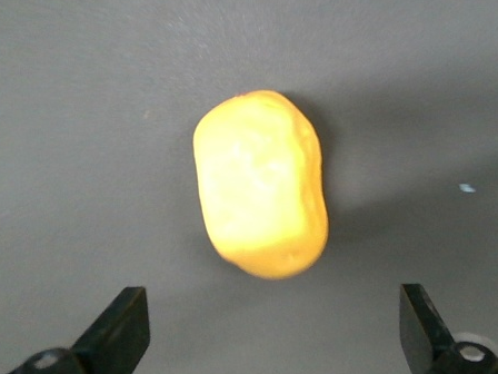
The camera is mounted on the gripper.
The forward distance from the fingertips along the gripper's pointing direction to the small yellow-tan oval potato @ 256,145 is 1.3 in.
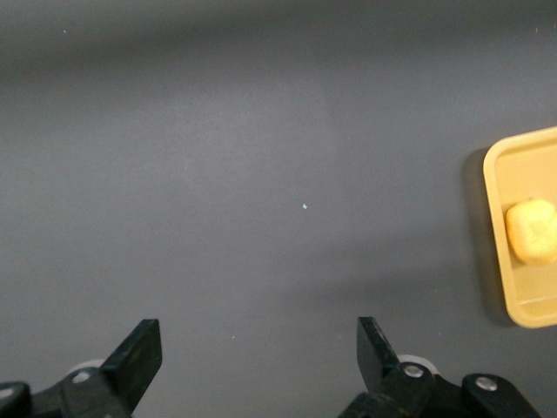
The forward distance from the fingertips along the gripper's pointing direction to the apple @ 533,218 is 10.6 in.
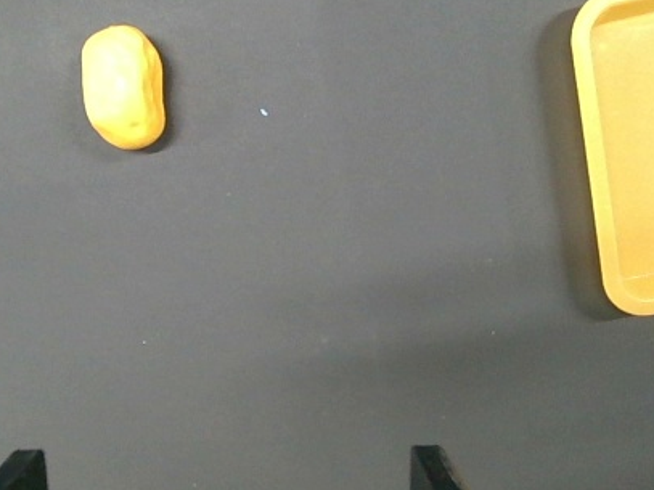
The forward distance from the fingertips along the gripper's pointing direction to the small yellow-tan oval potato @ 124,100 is 12.6 in.
